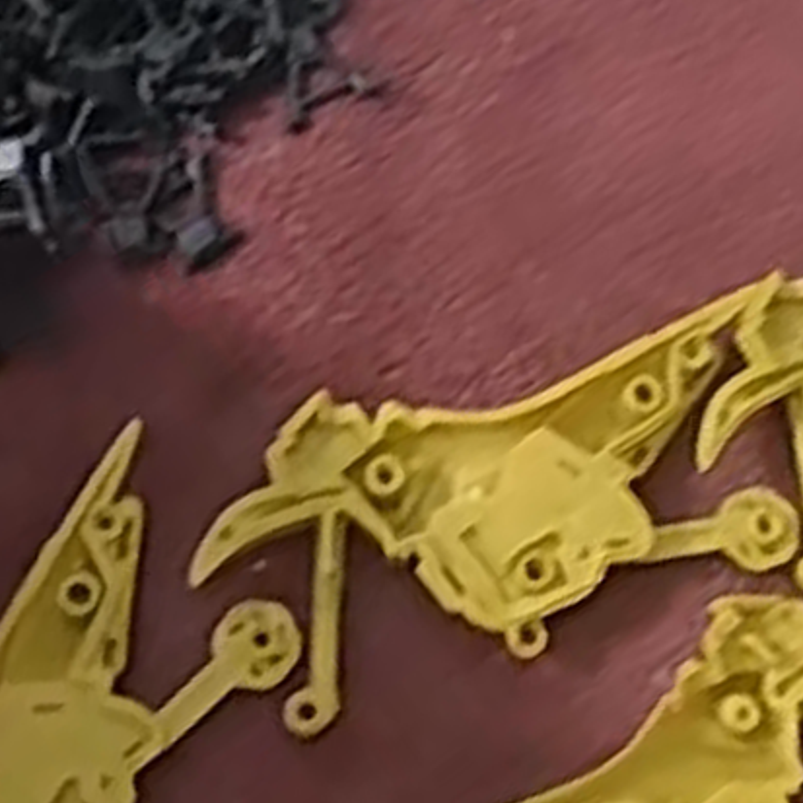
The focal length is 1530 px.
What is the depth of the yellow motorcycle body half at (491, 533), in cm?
26.7
